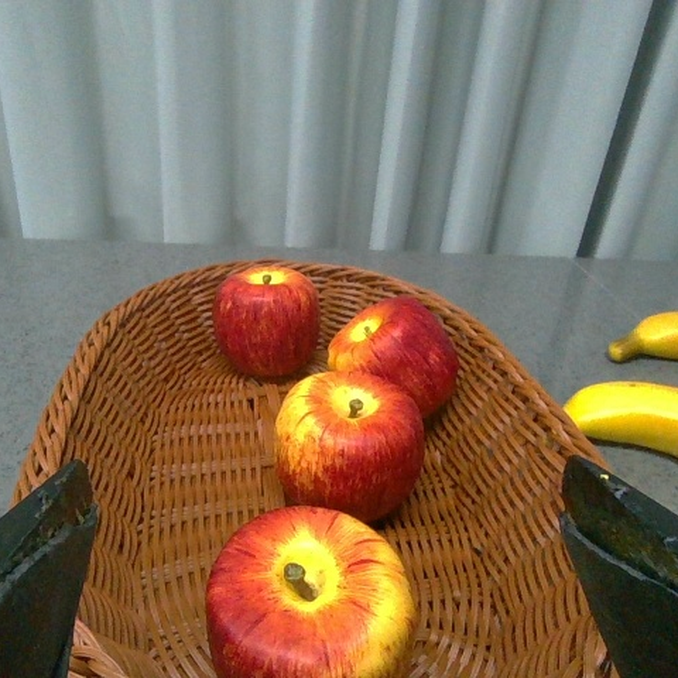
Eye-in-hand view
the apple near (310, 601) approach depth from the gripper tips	3.4 cm
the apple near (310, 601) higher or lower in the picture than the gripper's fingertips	Lower
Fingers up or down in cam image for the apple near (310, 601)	Down
